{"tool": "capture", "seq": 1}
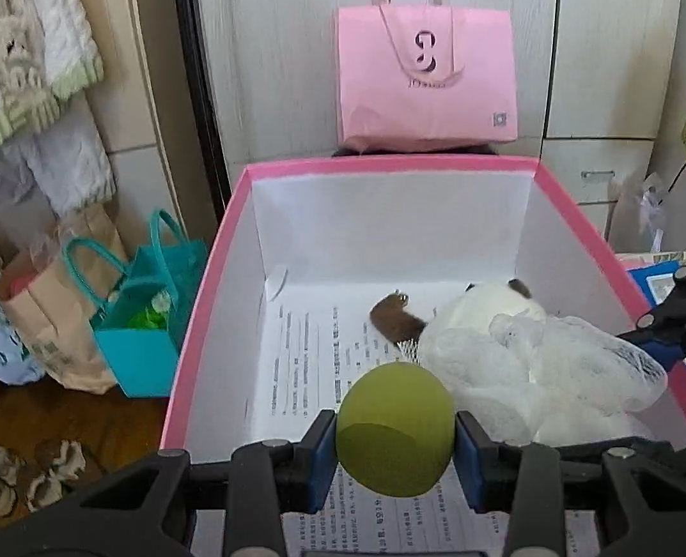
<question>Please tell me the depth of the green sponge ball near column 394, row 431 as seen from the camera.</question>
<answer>12.4 cm</answer>
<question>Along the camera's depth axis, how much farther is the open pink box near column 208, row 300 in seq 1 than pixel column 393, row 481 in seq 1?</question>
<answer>9.0 cm</answer>
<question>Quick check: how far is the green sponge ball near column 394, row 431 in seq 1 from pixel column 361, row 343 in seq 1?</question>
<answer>20.0 cm</answer>
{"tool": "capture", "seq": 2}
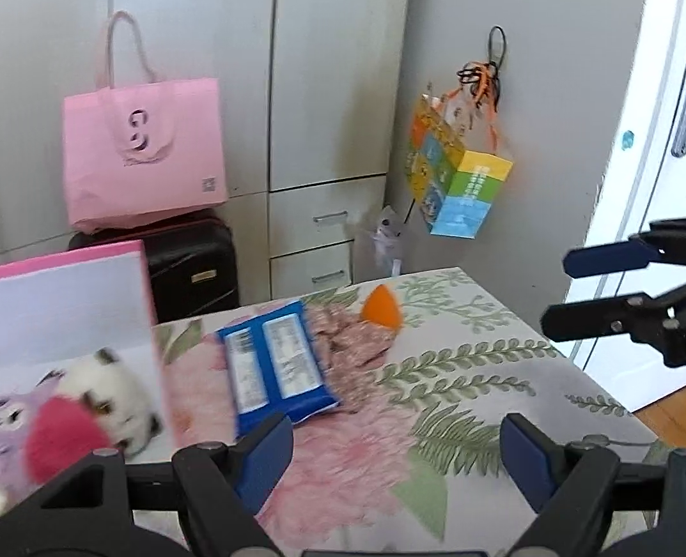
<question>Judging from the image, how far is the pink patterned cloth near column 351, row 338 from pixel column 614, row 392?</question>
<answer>99.5 cm</answer>
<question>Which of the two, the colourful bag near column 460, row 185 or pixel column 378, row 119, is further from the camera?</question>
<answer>pixel column 378, row 119</answer>
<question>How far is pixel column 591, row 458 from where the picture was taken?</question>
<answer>8.5 cm</answer>
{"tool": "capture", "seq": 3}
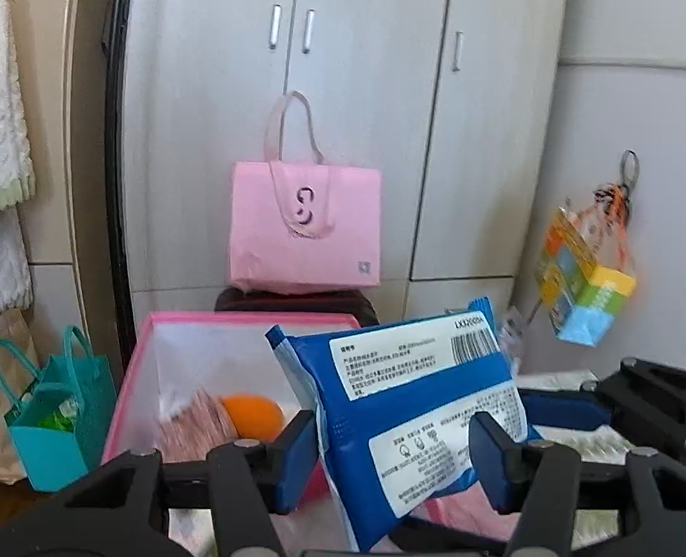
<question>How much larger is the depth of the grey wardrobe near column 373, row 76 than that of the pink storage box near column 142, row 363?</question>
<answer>62.1 cm</answer>
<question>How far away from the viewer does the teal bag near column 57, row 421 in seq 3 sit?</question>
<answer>87.3 cm</answer>
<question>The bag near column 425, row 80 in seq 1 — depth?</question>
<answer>77.6 cm</answer>
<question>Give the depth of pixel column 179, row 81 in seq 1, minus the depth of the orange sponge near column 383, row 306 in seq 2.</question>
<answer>61.6 cm</answer>
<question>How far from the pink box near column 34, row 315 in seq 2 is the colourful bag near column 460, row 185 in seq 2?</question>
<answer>72.9 cm</answer>
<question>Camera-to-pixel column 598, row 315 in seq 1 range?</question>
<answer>22.9 cm</answer>
